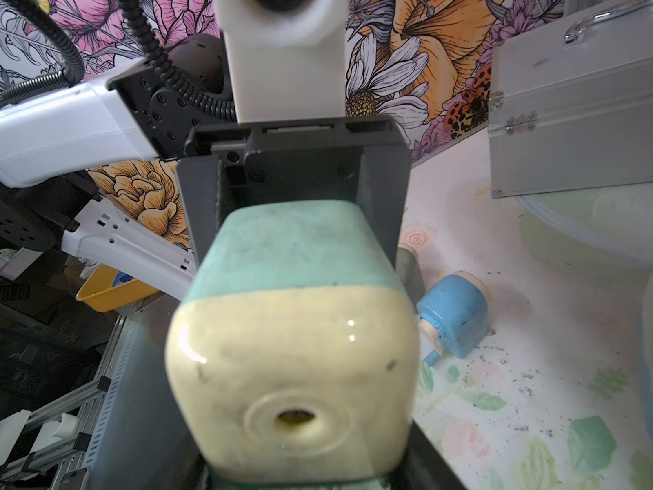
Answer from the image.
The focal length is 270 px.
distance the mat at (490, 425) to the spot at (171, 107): 41 centimeters
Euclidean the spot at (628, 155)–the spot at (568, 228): 10 centimeters
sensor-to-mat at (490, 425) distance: 31 centimeters
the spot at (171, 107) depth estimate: 18 centimeters
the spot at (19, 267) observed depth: 51 centimeters
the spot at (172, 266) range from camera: 34 centimeters
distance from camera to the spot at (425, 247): 48 centimeters
